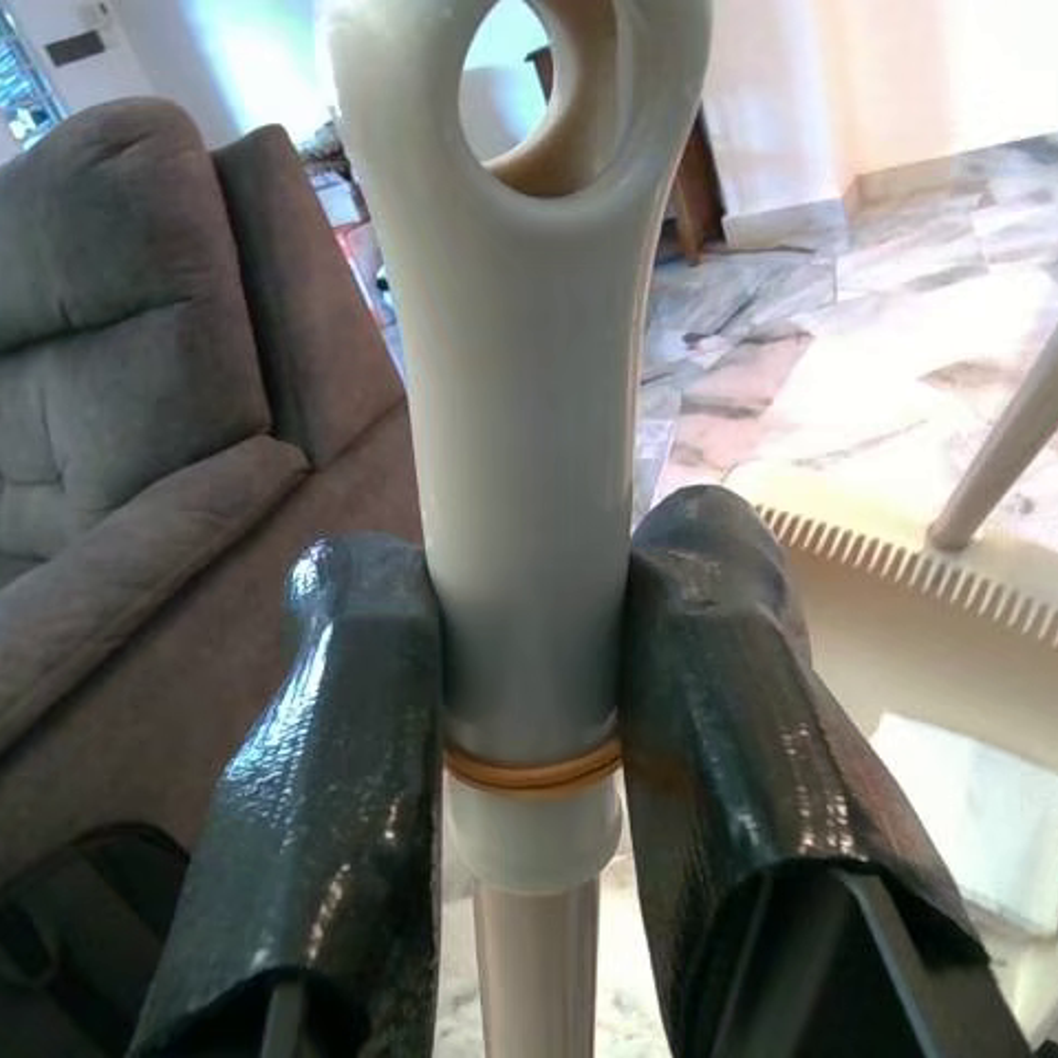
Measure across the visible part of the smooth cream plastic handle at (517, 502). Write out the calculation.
Physical size ≈ 6.1 cm
Endpoints: (517, 148), (517, 763)
Size in pixels = 763 - 148 = 615 px
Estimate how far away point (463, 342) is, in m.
0.071
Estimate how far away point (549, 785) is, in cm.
9.9
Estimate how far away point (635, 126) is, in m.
0.068
